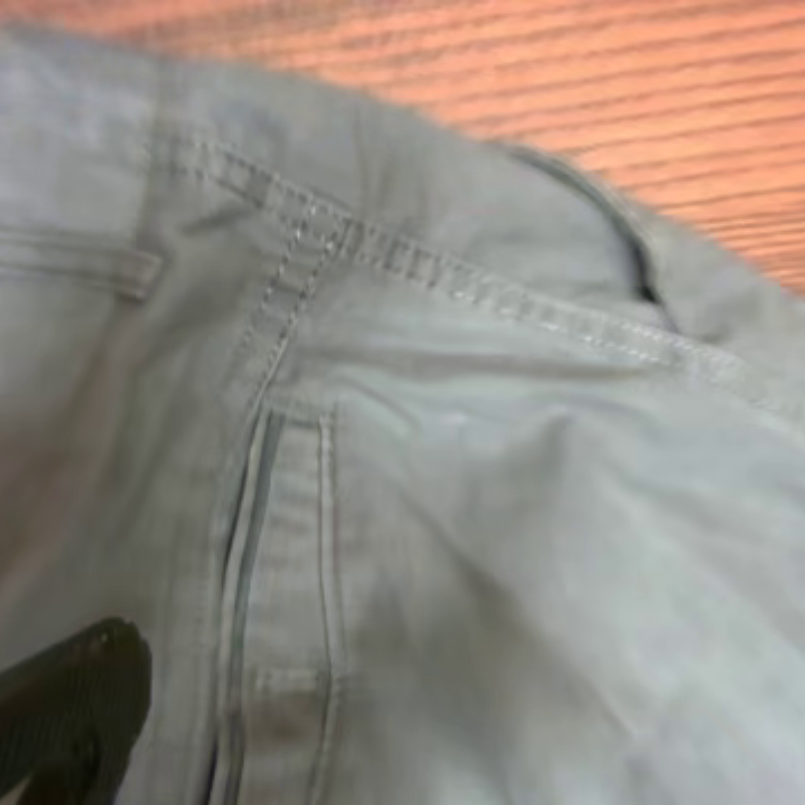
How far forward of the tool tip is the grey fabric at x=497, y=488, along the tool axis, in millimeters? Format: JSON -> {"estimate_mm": 109}
